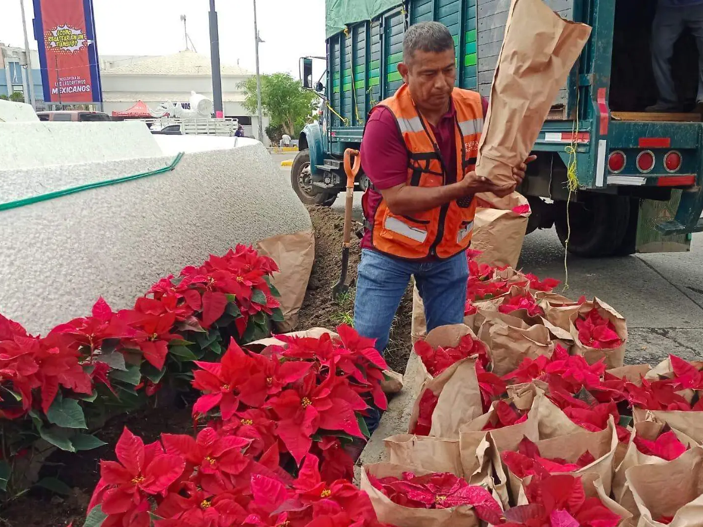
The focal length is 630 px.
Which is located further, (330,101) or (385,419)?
(330,101)

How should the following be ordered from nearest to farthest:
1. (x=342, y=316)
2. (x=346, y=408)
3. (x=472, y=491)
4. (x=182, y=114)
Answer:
1. (x=472, y=491)
2. (x=346, y=408)
3. (x=342, y=316)
4. (x=182, y=114)

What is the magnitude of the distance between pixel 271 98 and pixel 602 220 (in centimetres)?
3914

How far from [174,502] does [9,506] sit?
0.91m

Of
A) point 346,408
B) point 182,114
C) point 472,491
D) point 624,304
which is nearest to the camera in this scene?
point 472,491

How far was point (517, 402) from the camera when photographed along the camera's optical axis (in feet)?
6.06

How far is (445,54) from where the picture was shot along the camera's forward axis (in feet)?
6.79

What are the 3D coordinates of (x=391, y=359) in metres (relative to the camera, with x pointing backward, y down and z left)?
(-3.52, 0.54, -0.23)

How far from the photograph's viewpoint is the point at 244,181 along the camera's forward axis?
13.1ft

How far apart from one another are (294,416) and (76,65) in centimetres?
2961

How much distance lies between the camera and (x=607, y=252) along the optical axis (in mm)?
6424

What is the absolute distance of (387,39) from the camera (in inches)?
277

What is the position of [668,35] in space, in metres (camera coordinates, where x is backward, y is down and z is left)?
(-5.08, -1.91, -2.65)

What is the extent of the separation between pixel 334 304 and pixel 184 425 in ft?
5.72

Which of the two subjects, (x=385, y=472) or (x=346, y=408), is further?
(x=346, y=408)

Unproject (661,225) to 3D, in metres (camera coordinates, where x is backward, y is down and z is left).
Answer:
(-4.71, -0.30, -2.40)

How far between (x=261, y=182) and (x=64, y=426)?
2584 millimetres

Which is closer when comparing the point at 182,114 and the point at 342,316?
the point at 342,316

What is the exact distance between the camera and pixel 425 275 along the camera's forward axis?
8.10 ft

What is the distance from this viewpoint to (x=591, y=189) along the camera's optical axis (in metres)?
4.36

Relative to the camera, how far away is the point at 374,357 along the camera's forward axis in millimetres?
2066

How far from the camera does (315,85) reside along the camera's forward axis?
960cm

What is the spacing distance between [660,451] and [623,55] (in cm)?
529
